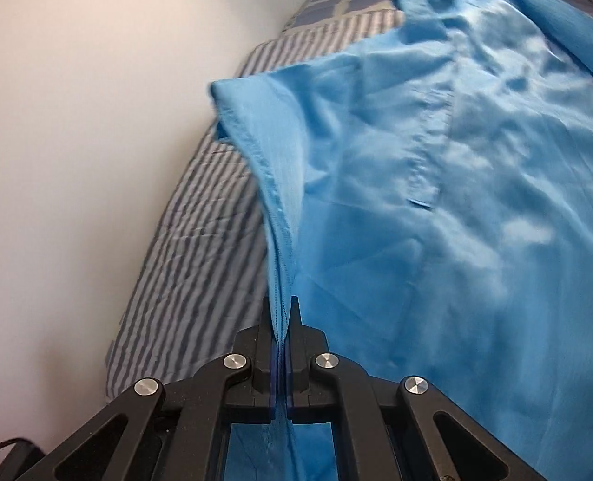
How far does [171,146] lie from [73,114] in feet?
0.659

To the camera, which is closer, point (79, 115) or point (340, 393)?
point (340, 393)

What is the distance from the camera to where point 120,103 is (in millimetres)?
383

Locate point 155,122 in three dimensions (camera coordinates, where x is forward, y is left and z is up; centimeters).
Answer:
(44.2, 25.5, 21.5)

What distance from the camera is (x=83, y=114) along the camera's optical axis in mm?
337

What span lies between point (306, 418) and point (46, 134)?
499 millimetres

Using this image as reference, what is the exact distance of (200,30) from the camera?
0.461 meters

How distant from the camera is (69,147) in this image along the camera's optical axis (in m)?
0.331

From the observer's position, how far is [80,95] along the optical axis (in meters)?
0.322

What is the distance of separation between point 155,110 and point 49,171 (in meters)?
0.224

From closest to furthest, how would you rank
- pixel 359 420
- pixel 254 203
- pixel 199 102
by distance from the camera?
pixel 359 420, pixel 254 203, pixel 199 102

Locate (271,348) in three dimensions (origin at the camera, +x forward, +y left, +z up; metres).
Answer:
(0.087, 0.008, -0.035)

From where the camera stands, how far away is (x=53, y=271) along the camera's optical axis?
1.112ft

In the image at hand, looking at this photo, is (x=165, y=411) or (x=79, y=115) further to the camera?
(x=79, y=115)

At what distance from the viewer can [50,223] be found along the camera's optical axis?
32.7 cm

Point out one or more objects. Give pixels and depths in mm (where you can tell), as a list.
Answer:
- wall [52,132]: 301 mm
- striped bed [201,257]

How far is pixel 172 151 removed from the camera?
1.572 feet

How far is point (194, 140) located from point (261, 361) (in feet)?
1.711
